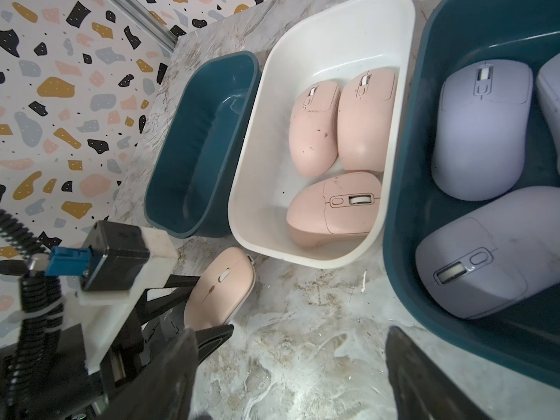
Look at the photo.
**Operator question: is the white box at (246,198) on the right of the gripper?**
No.

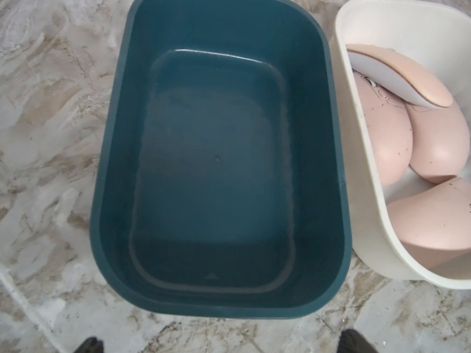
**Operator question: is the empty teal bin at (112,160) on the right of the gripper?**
No.

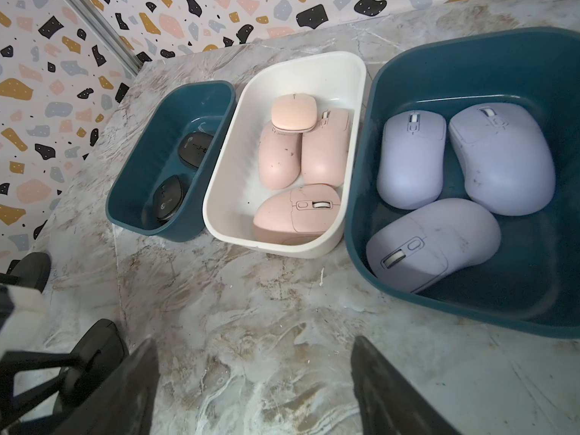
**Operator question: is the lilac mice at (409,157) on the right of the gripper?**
Yes.

